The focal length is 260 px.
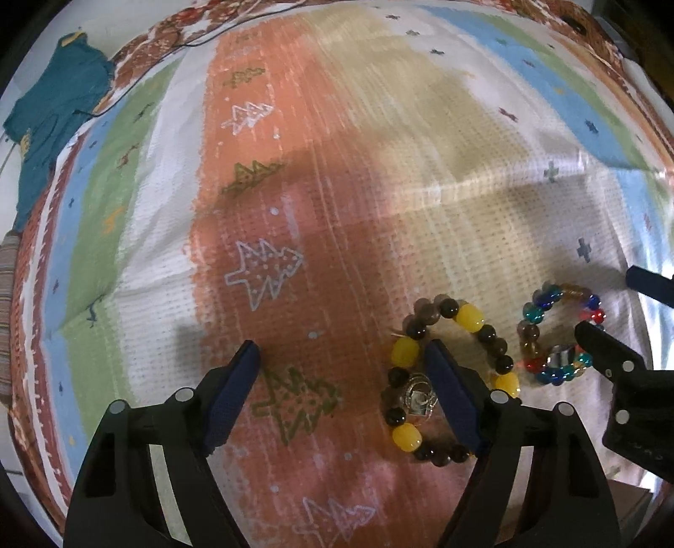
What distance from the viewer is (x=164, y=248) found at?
134mm

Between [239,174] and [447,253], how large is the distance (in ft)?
0.434

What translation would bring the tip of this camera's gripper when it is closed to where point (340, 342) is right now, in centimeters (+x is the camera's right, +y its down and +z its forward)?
(0.0, -0.5, -1.4)

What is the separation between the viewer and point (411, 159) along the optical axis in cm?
13.4

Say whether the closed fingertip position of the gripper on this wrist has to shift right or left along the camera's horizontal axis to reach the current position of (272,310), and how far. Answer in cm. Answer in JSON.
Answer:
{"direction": "left", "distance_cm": 3.3}

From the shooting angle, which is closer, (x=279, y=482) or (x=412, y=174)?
(x=279, y=482)

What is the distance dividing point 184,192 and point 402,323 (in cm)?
16.2

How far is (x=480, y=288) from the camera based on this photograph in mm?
115

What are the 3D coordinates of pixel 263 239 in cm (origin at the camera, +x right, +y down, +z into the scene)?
(-4.1, -2.0, 13.1)

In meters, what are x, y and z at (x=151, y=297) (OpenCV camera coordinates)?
(-0.114, 0.012, 0.125)

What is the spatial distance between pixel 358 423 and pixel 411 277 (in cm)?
7.3

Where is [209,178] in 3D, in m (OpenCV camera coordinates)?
(-0.089, -0.067, 0.149)

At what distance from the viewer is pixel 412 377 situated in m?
0.109

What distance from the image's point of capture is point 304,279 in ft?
0.411

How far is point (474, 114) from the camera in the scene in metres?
0.141

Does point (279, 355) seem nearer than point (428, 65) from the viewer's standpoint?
Yes

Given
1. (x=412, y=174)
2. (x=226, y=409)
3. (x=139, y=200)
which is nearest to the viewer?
(x=226, y=409)

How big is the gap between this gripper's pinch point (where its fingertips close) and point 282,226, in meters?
0.069

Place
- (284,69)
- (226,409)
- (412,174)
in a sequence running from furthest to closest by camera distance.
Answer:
(284,69) → (412,174) → (226,409)

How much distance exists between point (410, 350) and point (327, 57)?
0.250 meters

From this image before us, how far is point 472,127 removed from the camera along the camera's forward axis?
137mm

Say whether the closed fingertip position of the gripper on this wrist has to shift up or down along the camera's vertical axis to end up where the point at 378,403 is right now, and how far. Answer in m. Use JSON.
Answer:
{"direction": "down", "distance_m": 0.022}

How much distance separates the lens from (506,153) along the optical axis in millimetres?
127

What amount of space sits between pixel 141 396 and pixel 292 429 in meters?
0.099

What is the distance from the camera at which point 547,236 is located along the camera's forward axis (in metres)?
0.115

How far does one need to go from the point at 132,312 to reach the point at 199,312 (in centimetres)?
5.7

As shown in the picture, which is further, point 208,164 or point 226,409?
point 208,164
